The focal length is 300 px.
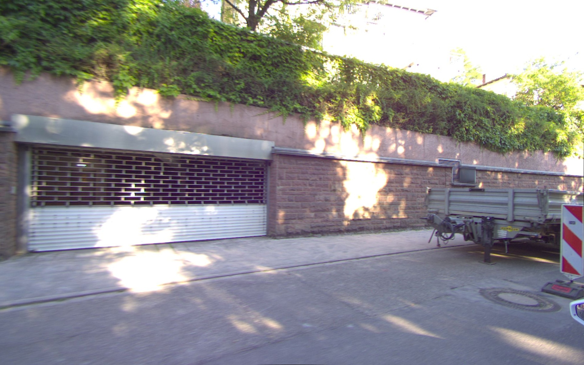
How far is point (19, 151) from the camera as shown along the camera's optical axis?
5.93 m

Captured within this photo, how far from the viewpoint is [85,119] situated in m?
6.52

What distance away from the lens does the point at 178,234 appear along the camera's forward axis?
7.43 m

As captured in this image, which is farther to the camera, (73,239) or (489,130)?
(489,130)

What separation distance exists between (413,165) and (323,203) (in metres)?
4.19

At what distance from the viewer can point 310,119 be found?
953cm

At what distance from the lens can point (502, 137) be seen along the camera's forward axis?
565 inches

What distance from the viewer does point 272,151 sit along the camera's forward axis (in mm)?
8297

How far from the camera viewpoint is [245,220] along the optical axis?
8.31 m

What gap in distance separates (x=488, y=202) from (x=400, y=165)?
437cm

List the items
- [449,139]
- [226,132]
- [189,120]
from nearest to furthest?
[189,120], [226,132], [449,139]

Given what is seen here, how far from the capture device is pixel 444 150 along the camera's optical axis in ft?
41.5

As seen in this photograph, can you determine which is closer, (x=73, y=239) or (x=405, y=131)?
(x=73, y=239)

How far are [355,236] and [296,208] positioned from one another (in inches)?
74.4

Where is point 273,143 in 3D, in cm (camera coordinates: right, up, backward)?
(-62, 117, -889)

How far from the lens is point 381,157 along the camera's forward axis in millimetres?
10958

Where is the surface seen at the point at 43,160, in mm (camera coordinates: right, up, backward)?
(-9387, 879, -11191)

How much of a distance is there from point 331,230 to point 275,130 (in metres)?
3.36

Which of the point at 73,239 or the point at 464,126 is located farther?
the point at 464,126

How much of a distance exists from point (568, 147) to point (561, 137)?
0.97 m

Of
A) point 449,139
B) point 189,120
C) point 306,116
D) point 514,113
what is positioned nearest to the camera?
point 189,120

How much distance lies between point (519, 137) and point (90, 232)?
18259 mm

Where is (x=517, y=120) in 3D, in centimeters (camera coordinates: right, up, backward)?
(1115, 308, -1497)
